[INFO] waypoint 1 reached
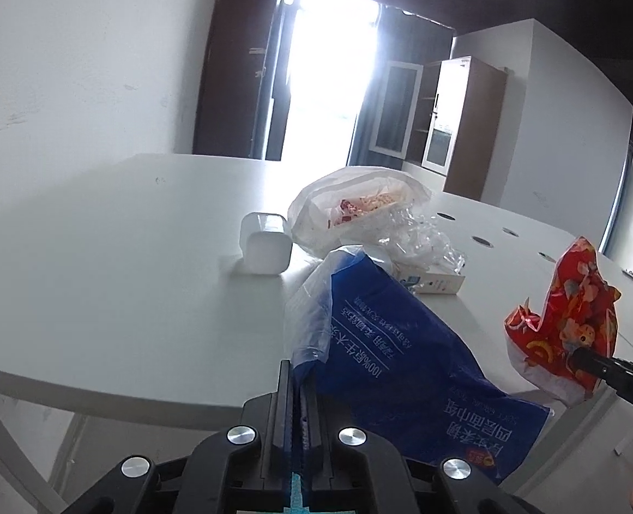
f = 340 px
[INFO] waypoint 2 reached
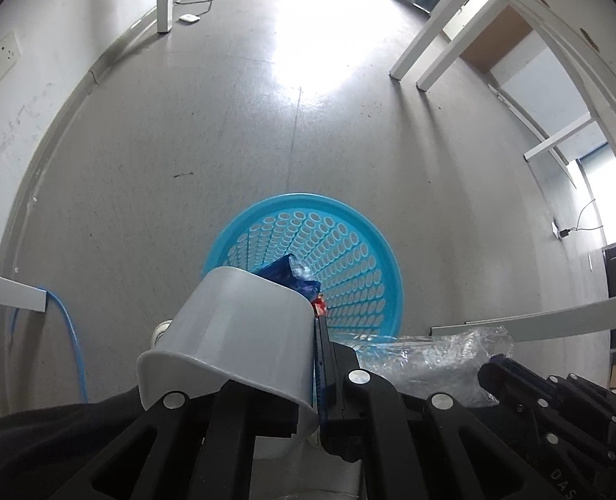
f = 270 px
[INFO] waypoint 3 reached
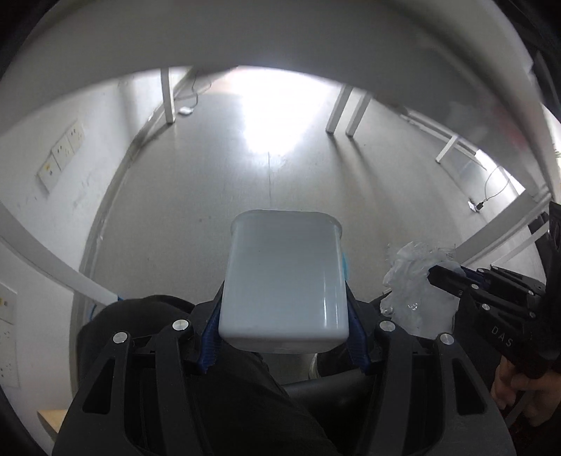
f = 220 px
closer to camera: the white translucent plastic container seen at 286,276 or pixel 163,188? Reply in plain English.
The nearer to the camera, of the white translucent plastic container seen at 286,276 and pixel 163,188, is the white translucent plastic container seen at 286,276.

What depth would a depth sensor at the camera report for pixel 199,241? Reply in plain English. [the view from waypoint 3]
Seen from the camera, pixel 199,241 lies at a depth of 72.8 cm.

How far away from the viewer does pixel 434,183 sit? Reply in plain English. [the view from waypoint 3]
The depth of pixel 434,183 is 130.9 cm.

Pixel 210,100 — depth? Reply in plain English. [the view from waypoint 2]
From the lens, pixel 210,100 is about 65.2 cm away.

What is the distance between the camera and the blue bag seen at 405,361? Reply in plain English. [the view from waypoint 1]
The distance from the camera to the blue bag seen at 405,361 comes out to 13.4 cm.

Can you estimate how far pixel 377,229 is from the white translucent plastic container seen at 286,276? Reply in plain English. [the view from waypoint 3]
distance from the white translucent plastic container seen at 286,276 to pixel 377,229 is roughly 94.0 cm

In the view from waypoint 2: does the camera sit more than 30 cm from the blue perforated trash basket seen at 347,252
yes

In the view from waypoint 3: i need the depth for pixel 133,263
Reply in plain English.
The distance between the lens and pixel 133,263 is 62.5 cm.

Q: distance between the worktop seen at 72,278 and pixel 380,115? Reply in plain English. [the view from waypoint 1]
The 3D distance between the worktop seen at 72,278 and pixel 380,115 comes to 349.3 cm.

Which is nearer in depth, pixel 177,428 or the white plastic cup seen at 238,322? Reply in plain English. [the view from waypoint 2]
Weighing pixel 177,428 against the white plastic cup seen at 238,322 for camera distance, the nearer is pixel 177,428.

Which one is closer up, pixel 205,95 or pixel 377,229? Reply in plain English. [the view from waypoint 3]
Between pixel 205,95 and pixel 377,229, the one that comes first in depth is pixel 377,229.

